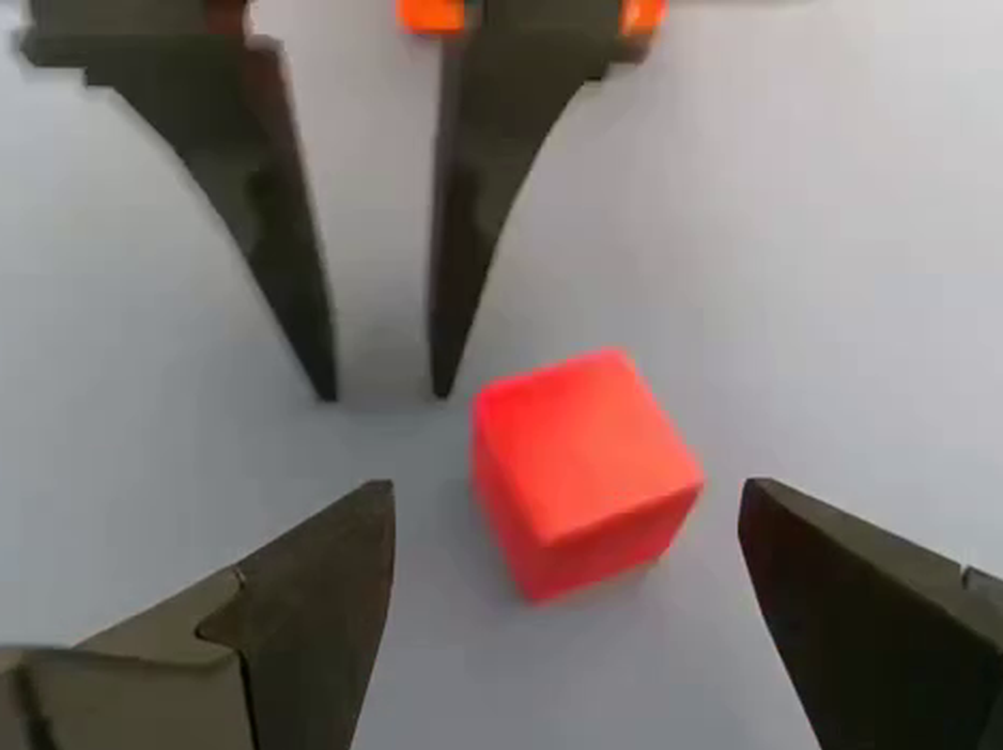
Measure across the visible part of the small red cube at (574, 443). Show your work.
Actual span ≈ 4.2 cm
Opposite edges: (546, 367), (622, 569)
Span in pixels = √((622 − 546)² + (569 − 367)²) = 216 px
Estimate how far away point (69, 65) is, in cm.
10.0
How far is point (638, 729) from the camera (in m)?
0.12
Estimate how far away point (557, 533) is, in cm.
11.0
